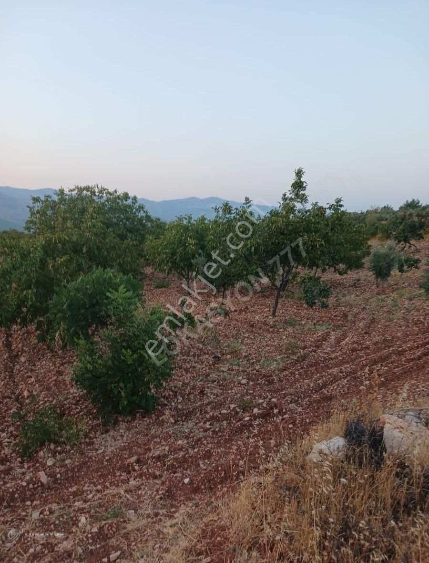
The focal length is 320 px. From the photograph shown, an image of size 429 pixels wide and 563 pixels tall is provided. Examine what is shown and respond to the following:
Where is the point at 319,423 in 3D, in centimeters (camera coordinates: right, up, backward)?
(145, -196, -447)

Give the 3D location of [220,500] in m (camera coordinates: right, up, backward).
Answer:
(0.06, -2.17, -3.21)

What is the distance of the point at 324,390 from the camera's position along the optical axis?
579cm

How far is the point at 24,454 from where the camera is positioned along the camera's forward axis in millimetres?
4539

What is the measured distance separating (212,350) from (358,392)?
3718 millimetres

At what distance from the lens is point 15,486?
3908 millimetres

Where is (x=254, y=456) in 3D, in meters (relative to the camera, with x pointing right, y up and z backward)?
(0.49, -2.14, -3.97)

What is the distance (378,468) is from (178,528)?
192 cm

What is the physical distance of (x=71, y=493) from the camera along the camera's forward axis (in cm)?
374

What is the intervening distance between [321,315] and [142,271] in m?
5.86

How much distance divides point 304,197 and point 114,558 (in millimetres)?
8771

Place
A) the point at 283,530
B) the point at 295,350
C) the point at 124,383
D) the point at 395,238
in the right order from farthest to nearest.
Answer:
the point at 395,238
the point at 295,350
the point at 124,383
the point at 283,530

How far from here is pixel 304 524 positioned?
8.32 ft

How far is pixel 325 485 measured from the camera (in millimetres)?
2781

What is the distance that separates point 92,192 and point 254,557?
615 inches

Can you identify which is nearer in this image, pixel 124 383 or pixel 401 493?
pixel 401 493

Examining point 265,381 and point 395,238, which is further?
point 395,238

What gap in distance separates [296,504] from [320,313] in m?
8.49

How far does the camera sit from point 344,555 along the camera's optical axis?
7.34 ft

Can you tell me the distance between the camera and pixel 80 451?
4.60 metres

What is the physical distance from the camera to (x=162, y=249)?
47.4ft

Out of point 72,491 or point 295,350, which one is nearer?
point 72,491

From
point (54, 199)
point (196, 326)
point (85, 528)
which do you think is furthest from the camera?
point (54, 199)
